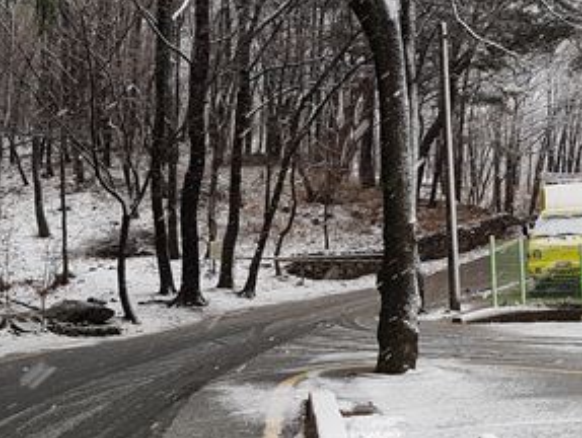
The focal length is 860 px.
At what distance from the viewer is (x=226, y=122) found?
35133 millimetres

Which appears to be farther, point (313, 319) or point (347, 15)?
point (347, 15)

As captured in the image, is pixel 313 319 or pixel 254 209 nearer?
pixel 313 319

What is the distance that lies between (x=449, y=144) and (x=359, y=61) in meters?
11.9

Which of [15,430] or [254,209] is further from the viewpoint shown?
[254,209]

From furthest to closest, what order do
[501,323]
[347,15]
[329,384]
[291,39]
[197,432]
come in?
[291,39]
[347,15]
[501,323]
[329,384]
[197,432]

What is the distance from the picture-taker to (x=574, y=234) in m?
22.3

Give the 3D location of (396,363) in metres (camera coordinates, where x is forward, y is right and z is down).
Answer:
(8.80, 1.08, 1.48)

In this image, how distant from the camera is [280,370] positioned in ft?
34.0

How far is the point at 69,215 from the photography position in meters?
40.3

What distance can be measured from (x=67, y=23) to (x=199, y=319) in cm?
742

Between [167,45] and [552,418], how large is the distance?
54.1 ft

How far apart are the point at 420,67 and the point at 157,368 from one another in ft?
76.5

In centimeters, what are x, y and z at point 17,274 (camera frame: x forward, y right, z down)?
(3195, -948, 193)

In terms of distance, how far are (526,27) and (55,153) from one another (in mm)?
29437

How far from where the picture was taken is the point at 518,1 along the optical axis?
27776 mm

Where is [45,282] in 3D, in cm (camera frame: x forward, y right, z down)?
(2674, -714, 186)

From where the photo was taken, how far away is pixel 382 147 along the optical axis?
900 cm

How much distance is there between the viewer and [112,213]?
1580 inches

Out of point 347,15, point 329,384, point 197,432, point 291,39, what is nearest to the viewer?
point 197,432

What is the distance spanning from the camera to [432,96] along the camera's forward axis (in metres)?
42.1

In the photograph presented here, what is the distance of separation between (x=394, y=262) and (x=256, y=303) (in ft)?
56.1

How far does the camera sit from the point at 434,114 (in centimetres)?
4686
